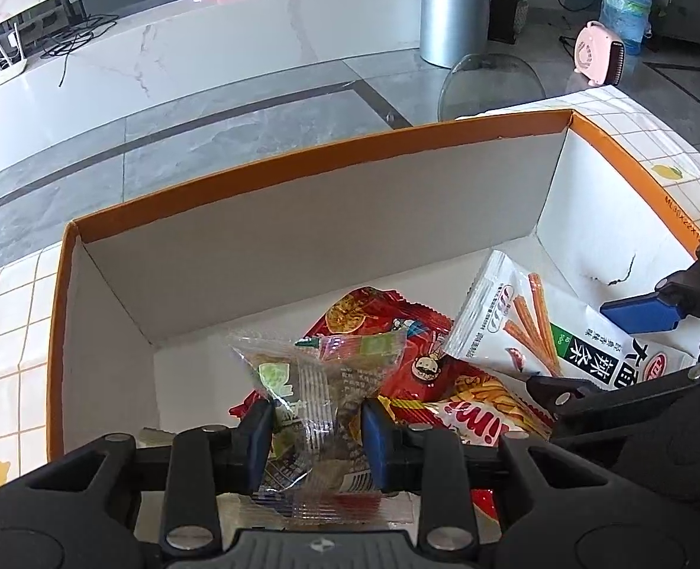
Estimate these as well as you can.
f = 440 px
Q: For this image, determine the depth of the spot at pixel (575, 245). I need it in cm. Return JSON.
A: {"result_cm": 27.5}
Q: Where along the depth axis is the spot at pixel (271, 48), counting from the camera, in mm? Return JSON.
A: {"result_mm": 1340}
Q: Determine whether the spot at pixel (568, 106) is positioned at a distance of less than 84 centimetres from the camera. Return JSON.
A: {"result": true}
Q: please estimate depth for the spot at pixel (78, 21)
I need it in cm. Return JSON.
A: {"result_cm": 117.7}
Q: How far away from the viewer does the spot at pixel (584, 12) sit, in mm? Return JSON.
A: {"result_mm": 1861}
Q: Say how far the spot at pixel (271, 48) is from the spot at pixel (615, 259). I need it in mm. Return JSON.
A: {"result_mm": 1420}
